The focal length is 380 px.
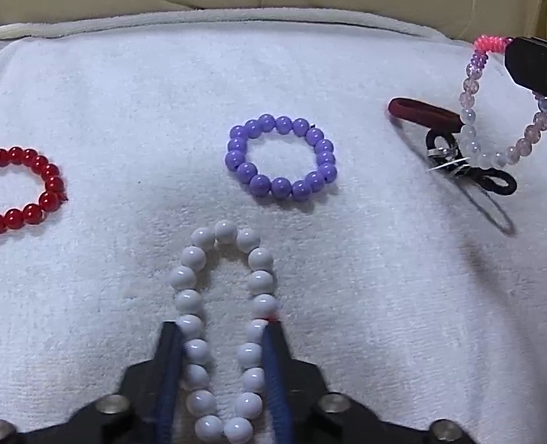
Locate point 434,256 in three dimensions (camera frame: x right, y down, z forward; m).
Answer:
(0.079, 0.016, 0.172)

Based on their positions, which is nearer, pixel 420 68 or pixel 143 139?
pixel 143 139

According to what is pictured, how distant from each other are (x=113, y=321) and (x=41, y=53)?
8.69 inches

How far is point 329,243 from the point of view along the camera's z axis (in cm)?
16.2

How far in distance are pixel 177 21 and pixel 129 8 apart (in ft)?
0.137

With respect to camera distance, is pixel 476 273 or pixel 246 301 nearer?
pixel 246 301

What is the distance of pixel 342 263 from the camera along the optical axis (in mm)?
158

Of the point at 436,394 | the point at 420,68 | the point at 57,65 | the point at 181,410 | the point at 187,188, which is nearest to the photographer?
the point at 181,410

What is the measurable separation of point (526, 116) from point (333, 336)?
1.015 feet

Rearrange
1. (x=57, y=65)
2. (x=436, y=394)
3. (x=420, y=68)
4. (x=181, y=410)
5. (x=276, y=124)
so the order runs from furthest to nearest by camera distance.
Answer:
(x=420, y=68), (x=57, y=65), (x=276, y=124), (x=436, y=394), (x=181, y=410)

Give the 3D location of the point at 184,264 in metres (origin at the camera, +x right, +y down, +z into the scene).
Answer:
(-0.034, 0.016, 0.143)

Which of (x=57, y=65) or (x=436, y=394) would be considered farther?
(x=57, y=65)

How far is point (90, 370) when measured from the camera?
0.115 metres

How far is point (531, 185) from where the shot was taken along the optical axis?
23.5 cm

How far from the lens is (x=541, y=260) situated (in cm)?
19.5

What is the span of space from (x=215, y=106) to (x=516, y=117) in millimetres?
273

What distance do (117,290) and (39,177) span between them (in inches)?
2.95

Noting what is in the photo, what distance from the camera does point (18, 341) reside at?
114 mm

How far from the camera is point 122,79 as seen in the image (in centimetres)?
20.9

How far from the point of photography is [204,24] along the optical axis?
0.270m

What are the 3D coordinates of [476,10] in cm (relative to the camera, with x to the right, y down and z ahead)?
(26.1, -25.8, 36.7)

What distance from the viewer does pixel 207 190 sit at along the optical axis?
166 millimetres

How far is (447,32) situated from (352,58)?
0.654 ft
